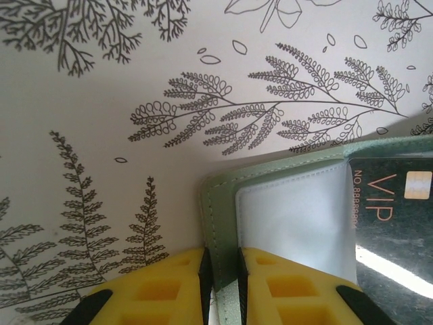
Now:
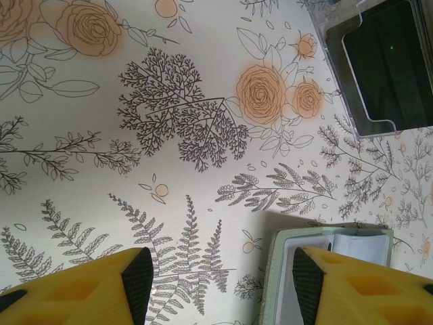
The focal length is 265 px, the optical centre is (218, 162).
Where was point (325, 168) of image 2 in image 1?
[384, 51]
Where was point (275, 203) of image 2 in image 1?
[276, 133]
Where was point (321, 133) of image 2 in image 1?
out of view
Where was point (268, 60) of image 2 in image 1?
out of view
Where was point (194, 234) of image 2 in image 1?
[94, 213]
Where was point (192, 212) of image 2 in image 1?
[77, 170]
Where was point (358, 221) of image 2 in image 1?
out of view
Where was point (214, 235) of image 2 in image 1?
[142, 209]
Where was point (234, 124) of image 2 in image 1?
out of view
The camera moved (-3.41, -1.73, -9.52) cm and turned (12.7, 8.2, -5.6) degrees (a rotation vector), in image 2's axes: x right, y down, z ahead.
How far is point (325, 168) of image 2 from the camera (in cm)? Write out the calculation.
In image 1: (384, 51)
Lens distortion: small
With the camera's turn undone = (384, 51) rotated by (-12.7, -8.2, 5.6) degrees = (334, 133)
Parallax in y = 133 − 168 = -35 px
Pixels from centre = 133 − 162 = -29 px
Depth = (focal length × move down − pixels from centre × move ahead) / parallax = (265 × (-1.73) − (-29) × (-9.52)) / (-35) = (-458.45 − 276.08) / (-35) = -734.53 / (-35) = 21.0 cm
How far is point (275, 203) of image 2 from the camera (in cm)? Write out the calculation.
In image 1: (276, 133)
Lens distortion: small
With the camera's turn undone = (276, 133) rotated by (-12.7, -8.2, 5.6) degrees = (237, 196)
Parallax in x = 237 − 275 = -38 px
Pixels from centre = 237 − 218 = 19 px
Depth = (focal length × move right − pixels from centre × move ahead) / parallax = (265 × (-3.41) − 19 × (-9.52)) / (-38) = (-903.65 − (-180.88)) / (-38) = -722.77 / (-38) = 19.0 cm
